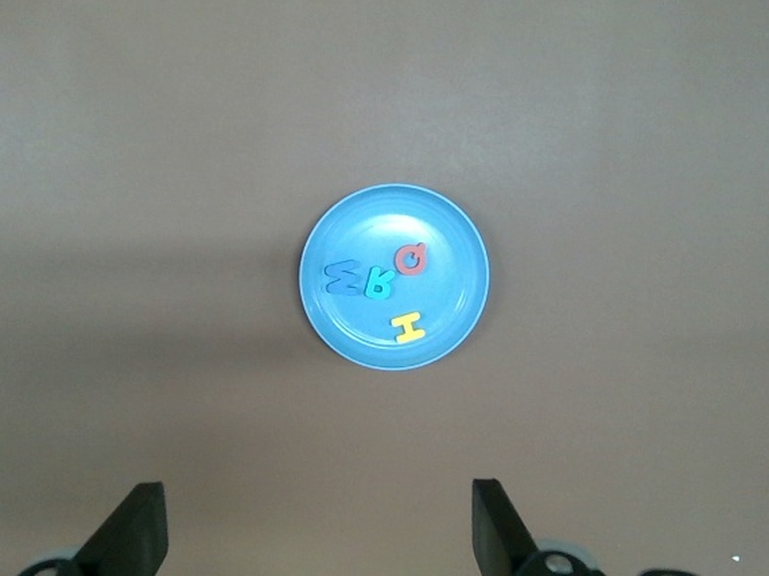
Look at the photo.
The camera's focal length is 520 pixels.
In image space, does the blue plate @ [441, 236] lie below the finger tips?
No
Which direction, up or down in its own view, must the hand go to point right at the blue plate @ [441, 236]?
Up
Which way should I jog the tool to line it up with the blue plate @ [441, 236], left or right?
Right
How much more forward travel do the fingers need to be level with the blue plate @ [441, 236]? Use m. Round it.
0.40 metres
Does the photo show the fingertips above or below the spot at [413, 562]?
Above
